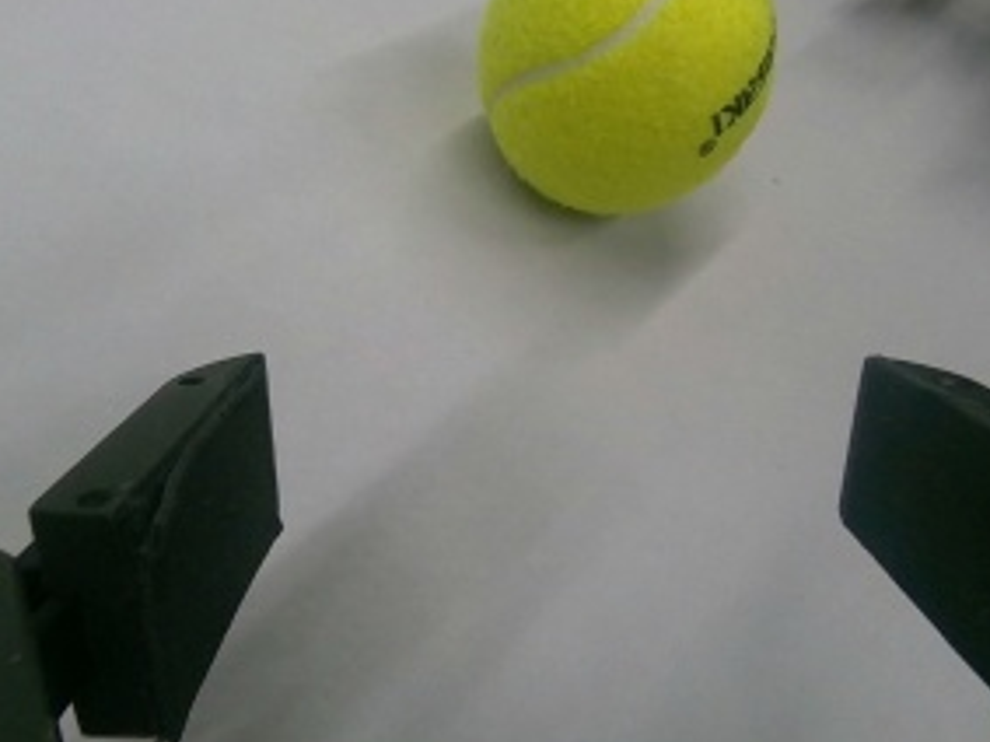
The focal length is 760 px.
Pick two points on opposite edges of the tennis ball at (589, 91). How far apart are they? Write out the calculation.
Actual size ~ 6.1 cm
Edge pixels: (481, 91), (767, 91)
Size in the image = 767 - 481 = 286 px
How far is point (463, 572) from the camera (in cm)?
14.0
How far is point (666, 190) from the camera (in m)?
0.167
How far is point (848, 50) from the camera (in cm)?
27.8
